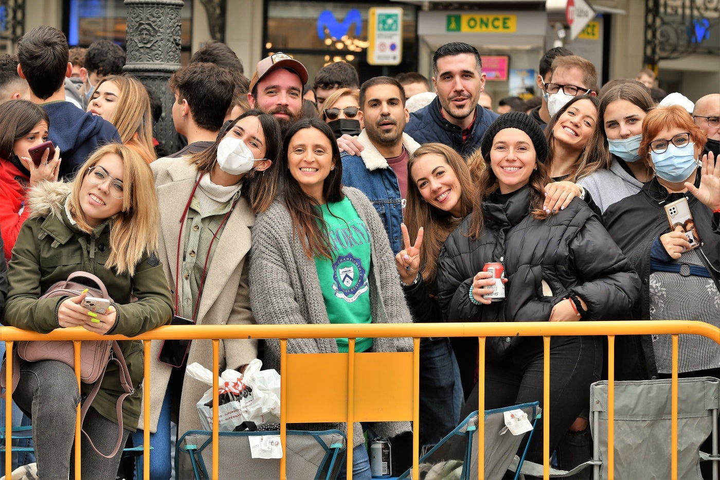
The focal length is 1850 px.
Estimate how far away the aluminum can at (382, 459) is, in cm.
925.0
